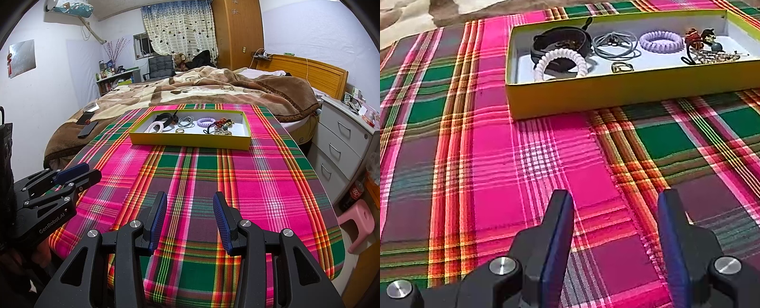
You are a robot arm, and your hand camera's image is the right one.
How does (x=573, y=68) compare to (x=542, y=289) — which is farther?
(x=573, y=68)

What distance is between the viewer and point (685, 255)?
81 millimetres

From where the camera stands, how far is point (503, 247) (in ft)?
0.66

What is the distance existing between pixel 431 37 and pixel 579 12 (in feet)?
0.76

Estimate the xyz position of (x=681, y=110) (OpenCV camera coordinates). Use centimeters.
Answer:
(9.6, -3.7, 28.9)

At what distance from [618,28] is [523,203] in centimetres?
27.0

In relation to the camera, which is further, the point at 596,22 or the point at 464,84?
the point at 596,22

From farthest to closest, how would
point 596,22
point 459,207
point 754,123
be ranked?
point 596,22 → point 754,123 → point 459,207

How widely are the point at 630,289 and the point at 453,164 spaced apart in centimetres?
16.1

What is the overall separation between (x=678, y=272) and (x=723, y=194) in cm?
15.2

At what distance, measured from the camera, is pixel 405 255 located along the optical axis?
196mm

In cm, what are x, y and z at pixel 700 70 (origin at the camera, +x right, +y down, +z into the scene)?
(11.4, -7.2, 28.5)

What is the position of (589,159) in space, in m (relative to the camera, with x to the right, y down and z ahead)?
(0.014, 0.004, 0.253)

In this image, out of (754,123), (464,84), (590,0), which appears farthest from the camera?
(590,0)

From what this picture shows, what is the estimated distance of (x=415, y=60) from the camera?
0.42 metres

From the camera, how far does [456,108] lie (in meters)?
0.32

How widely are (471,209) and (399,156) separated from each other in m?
0.09

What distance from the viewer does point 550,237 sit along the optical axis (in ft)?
0.31

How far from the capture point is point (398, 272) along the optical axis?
0.19 m

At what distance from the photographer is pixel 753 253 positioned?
0.18m

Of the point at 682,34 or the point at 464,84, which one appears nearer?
the point at 464,84

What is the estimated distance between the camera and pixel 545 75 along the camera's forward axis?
352mm
